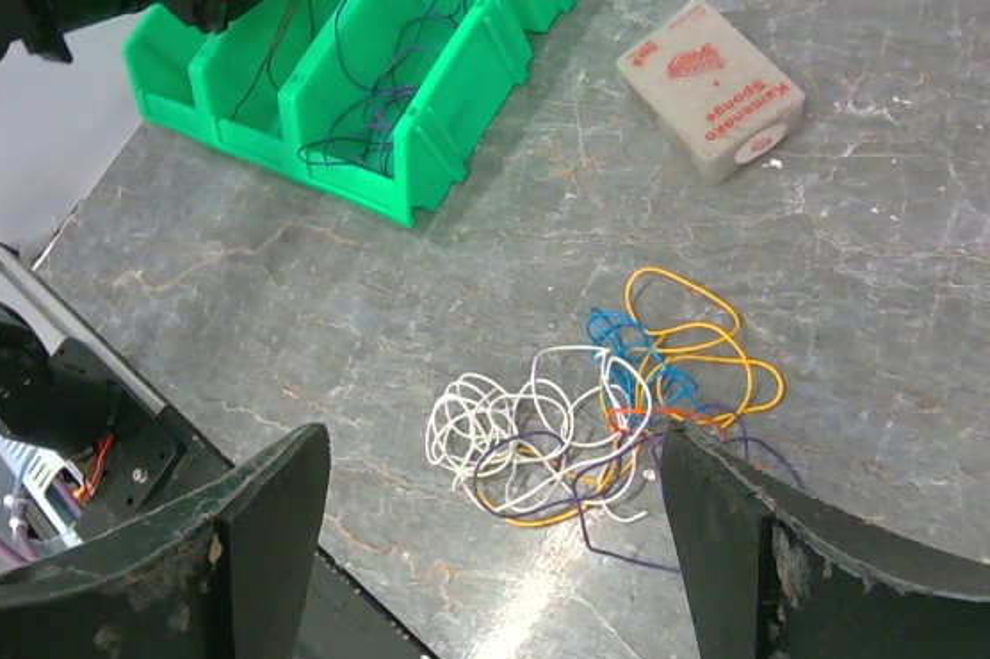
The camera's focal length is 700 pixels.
Query: To grasp the sponge box, what opening width is needed?
[a] 12.0 centimeters
[b] 20.0 centimeters
[c] 7.2 centimeters
[d] 4.3 centimeters
Result: c
Query: Depth reading at the green six-bin tray?
[a] 118.2 centimeters
[b] 76.9 centimeters
[c] 50.0 centimeters
Result: c
Query: If I drew a straight line from the sponge box located at (716,93) to the green six-bin tray located at (294,114), how long would it be?
[a] 29.2 centimeters
[b] 85.2 centimeters
[c] 49.8 centimeters
[d] 145.6 centimeters
Result: a
